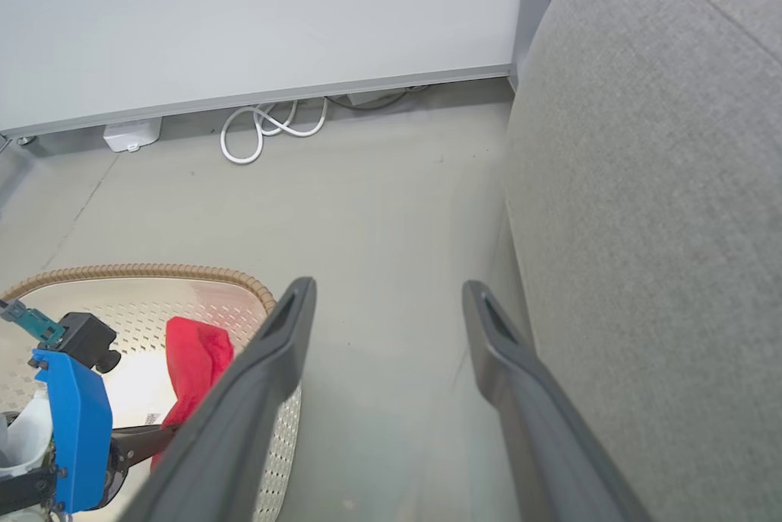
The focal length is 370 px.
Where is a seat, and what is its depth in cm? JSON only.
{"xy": [706, 227], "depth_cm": 12.6}
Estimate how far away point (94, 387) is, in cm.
22.0
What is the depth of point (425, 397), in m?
0.40
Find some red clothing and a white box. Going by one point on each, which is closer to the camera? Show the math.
Red clothing: pixel (193, 358), depth: about 33.6 cm
White box: pixel (130, 135), depth: about 67.9 cm
Depths: 33.6 < 67.9
Closer: red clothing
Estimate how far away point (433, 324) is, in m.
0.44
